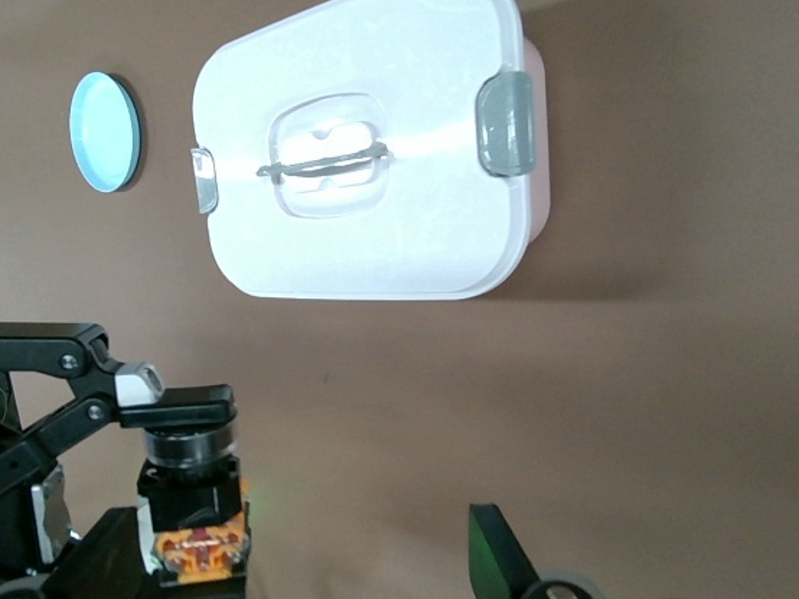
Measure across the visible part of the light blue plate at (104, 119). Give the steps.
True span ≈ 18.3 cm
Edge pixels: (104, 74), (104, 191)
Span in pixels = 191 − 74 = 117 px
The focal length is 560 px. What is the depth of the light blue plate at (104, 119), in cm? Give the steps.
Distance = focal length × true span ÷ span in pixels = 560 × 18.3 ÷ 117 = 87.6 cm
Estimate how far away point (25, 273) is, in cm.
121.3
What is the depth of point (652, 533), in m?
0.514
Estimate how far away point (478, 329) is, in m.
0.581
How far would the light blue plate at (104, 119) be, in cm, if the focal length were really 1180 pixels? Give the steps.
Distance = focal length × true span ÷ span in pixels = 1180 × 18.3 ÷ 117 = 184.6 cm
